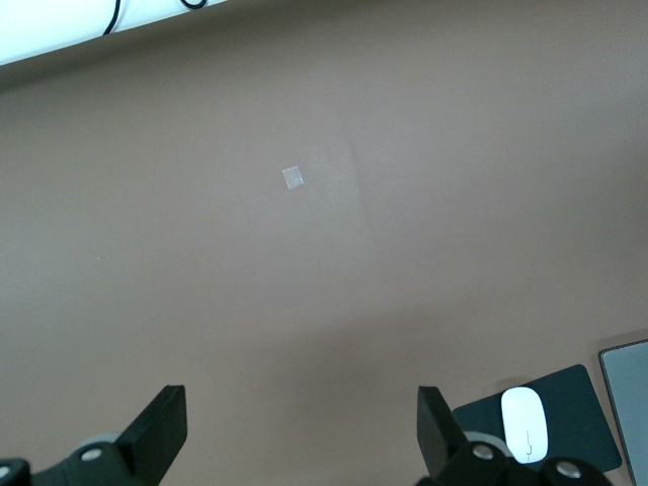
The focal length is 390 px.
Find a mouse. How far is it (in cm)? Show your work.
Pixel: (525, 422)
Edge pixels: (503, 427), (545, 422)
Apparent span = √((545 − 503)² + (427 − 422)²) = 42 px
Real span ≈ 6.0 cm
Depth = focal length × real span ÷ apparent span = 390 × 6.0 ÷ 42 = 55.7 cm
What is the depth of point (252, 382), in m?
0.597
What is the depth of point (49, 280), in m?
0.611
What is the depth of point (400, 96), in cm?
57.2
